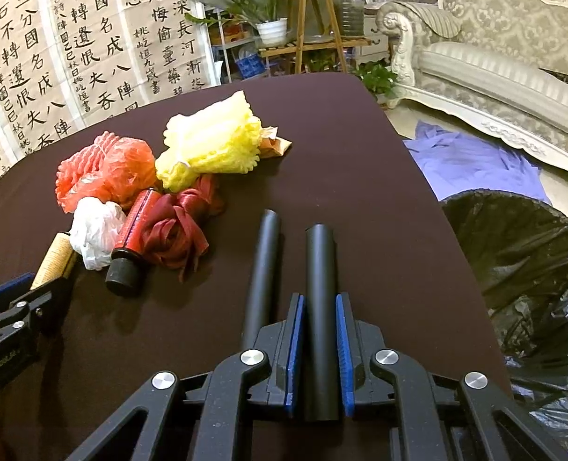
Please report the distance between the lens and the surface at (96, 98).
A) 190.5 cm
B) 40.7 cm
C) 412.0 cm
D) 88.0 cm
D) 88.0 cm
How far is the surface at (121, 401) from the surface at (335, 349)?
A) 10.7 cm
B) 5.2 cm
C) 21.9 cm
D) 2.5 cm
A) 10.7 cm
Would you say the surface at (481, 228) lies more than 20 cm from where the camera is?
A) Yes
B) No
A) Yes
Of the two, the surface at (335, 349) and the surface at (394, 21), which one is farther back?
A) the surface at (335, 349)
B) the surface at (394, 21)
B) the surface at (394, 21)
